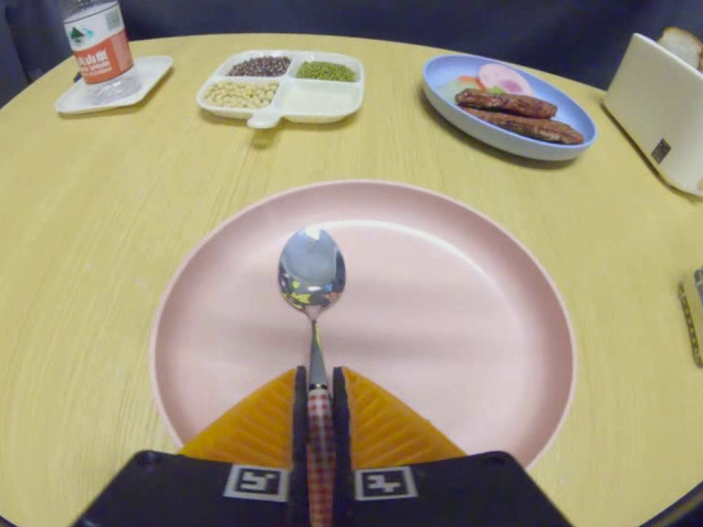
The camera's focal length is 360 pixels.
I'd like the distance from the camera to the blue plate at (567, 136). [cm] around 26.3 cm
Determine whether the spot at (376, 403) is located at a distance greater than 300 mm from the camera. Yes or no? no
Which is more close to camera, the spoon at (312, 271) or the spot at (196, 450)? the spot at (196, 450)
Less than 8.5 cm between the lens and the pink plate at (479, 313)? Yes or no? no
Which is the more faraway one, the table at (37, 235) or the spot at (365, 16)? the spot at (365, 16)
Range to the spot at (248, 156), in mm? around 252 mm
